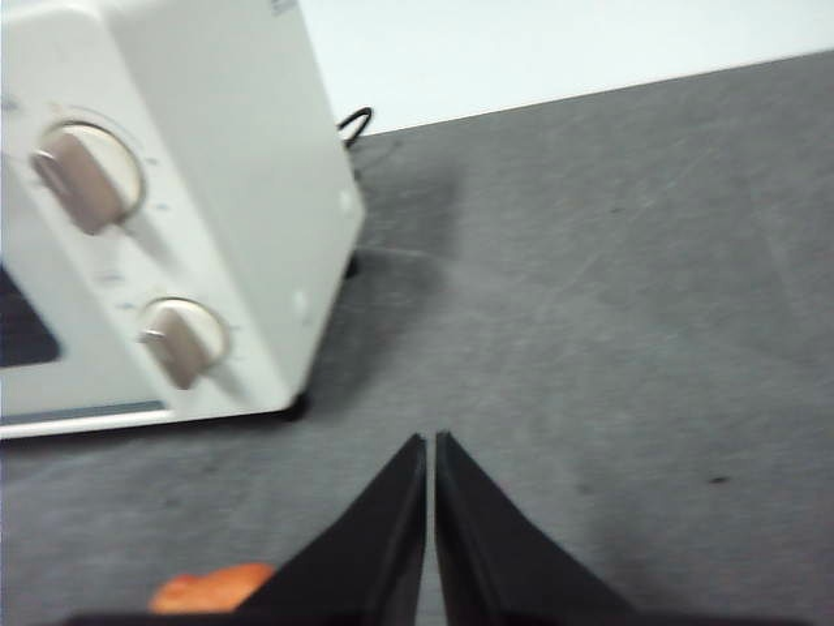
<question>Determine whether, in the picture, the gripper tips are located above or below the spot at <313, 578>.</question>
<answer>above</answer>
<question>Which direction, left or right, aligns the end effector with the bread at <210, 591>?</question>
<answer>left</answer>
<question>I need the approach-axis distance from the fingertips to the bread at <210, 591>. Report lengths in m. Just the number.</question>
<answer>0.051</answer>
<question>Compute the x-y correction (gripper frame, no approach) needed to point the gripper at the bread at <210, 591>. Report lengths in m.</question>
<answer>left: 0.076, then down: 0.092</answer>
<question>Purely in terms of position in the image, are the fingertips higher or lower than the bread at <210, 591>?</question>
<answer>higher</answer>
